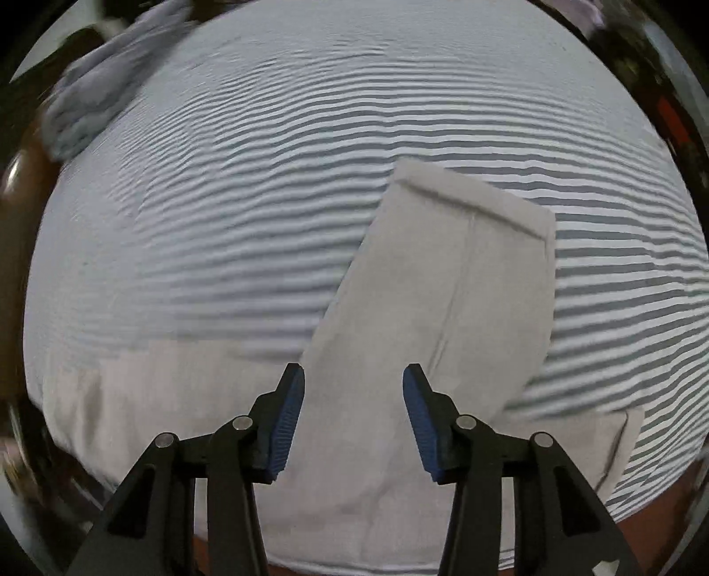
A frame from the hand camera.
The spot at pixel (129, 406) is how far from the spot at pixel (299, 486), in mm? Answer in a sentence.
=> The spot at pixel (299, 486) and the spot at pixel (129, 406) are 258 millimetres apart.
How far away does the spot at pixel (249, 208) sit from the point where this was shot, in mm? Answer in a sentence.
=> The depth of the spot at pixel (249, 208) is 261 millimetres.
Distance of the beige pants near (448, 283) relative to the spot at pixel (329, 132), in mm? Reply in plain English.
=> Straight-line distance, the spot at pixel (329, 132) to the beige pants near (448, 283): 208 millimetres.
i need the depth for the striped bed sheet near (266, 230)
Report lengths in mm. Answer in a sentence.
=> From the lens, the striped bed sheet near (266, 230) is about 251 millimetres away.
